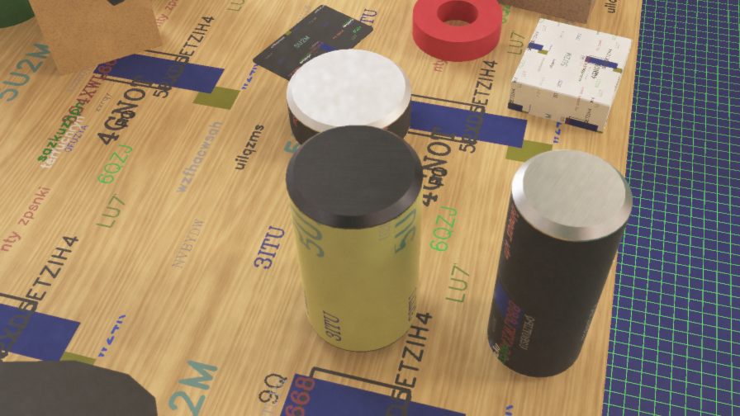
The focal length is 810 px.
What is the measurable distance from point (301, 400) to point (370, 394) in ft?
0.125

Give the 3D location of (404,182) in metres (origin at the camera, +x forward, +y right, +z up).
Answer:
(0.380, 0.016, 0.012)

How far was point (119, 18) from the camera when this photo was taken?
0.602 meters

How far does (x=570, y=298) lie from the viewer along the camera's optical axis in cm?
38.2

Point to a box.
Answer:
(569,75)

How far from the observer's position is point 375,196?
37.4cm

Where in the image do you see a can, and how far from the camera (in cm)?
[358, 234], 37.1 cm

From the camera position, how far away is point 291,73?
0.610 metres

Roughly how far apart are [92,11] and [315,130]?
0.649 feet

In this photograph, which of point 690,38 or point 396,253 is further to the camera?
point 690,38

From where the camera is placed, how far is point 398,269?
1.333 ft

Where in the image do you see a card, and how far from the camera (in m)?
[312, 40], 0.634 m

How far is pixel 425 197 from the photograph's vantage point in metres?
0.532

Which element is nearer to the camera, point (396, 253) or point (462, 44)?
point (396, 253)

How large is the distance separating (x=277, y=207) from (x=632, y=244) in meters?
1.020

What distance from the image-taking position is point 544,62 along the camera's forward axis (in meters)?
0.572

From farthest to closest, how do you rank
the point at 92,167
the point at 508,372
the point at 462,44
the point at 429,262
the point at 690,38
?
the point at 690,38, the point at 462,44, the point at 92,167, the point at 429,262, the point at 508,372

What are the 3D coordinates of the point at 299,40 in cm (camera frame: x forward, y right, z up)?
(63.4, -5.5, 13.1)

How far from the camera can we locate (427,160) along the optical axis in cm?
55.3

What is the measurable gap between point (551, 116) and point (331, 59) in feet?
0.523
